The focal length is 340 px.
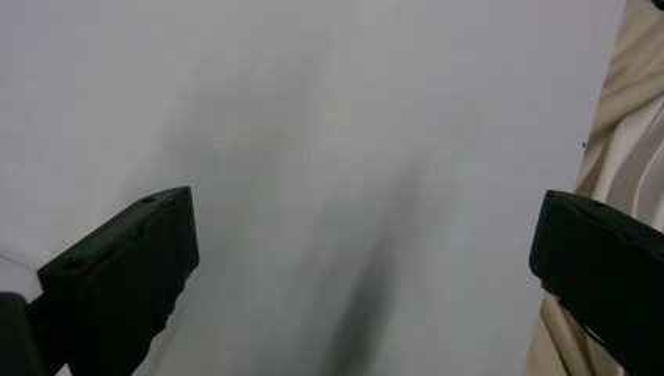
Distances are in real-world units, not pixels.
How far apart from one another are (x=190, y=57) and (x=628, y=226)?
0.18 meters

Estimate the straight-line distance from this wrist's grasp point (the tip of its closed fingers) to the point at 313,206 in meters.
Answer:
0.05

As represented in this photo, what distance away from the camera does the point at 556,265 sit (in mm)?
81

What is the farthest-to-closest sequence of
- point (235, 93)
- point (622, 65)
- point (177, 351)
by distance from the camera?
point (622, 65) → point (235, 93) → point (177, 351)

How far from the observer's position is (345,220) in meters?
0.16

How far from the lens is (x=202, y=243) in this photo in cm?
15.6

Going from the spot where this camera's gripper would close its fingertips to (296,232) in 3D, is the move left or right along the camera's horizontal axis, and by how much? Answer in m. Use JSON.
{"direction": "left", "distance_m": 0.026}

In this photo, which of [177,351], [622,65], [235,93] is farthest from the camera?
[622,65]

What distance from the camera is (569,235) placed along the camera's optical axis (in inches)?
3.02

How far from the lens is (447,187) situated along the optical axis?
16.6cm

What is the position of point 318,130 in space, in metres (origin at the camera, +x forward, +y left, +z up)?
(0.168, 0.007, 0.028)

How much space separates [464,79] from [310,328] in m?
0.14

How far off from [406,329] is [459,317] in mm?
26

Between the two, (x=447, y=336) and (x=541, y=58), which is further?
(x=541, y=58)

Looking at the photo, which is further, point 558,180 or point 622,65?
point 622,65

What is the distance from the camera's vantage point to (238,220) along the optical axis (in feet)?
0.52

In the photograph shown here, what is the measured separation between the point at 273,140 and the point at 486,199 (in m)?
0.11

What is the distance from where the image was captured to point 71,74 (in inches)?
6.50

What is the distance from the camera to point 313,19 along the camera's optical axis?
17.8 centimetres

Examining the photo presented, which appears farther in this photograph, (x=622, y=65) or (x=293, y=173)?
(x=622, y=65)

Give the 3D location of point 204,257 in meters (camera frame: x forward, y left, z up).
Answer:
(0.155, 0.058, -0.032)

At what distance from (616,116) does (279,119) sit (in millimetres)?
218

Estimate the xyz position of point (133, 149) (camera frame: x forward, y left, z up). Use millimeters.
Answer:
(161, 94, 18)

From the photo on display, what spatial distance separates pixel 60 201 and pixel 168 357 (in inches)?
3.42

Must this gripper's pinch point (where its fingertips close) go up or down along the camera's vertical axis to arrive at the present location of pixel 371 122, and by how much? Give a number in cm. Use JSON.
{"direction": "up", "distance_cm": 4.0}

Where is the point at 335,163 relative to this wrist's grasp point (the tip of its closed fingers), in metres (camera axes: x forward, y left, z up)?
(0.052, 0.008, 0.019)

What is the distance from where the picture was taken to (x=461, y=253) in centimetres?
16.1
